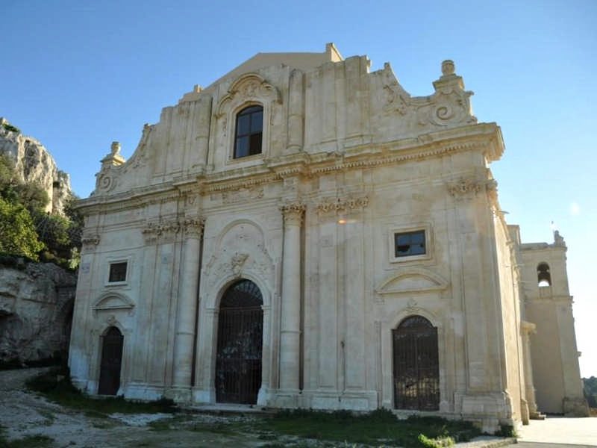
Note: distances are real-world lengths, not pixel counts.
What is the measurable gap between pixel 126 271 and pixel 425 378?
40.8 ft

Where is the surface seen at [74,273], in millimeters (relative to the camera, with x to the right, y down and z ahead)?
(-11986, 2652, 29594)

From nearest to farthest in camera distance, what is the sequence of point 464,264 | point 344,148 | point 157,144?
1. point 464,264
2. point 344,148
3. point 157,144

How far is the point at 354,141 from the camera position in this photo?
61.0 ft

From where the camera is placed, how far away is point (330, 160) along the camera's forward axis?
18.4 meters

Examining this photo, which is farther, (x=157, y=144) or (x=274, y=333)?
(x=157, y=144)

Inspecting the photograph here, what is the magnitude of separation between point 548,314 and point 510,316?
49.1ft

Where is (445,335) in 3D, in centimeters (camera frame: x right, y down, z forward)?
(412, 312, 1546)

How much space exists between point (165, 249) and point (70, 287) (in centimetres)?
935

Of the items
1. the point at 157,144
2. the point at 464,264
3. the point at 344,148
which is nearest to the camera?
the point at 464,264

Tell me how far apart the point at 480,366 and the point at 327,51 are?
13171 millimetres

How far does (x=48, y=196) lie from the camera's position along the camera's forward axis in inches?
2112

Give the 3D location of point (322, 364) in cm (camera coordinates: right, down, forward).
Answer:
(72, 428, 1686)

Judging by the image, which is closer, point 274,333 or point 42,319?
point 274,333

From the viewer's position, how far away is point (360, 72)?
19500 mm

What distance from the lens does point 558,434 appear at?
15727mm

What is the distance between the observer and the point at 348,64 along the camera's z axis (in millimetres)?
19766

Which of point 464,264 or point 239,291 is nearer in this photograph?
point 464,264

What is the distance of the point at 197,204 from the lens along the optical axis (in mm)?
20719

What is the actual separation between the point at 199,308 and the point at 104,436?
27.5 ft

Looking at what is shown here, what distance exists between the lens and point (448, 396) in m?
15.0

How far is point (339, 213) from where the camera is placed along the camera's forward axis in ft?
59.2

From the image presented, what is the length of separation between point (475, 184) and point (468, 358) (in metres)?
4.95
